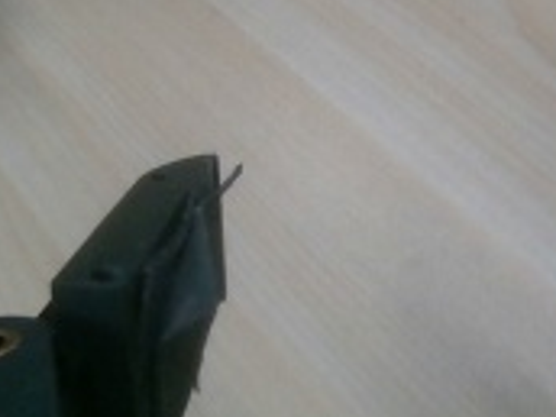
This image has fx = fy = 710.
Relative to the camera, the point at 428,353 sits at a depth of 15.7 cm.
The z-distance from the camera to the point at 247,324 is 17.3 cm.
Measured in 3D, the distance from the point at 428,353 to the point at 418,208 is 3.7 cm.
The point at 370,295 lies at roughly 16.7 cm from the camera.
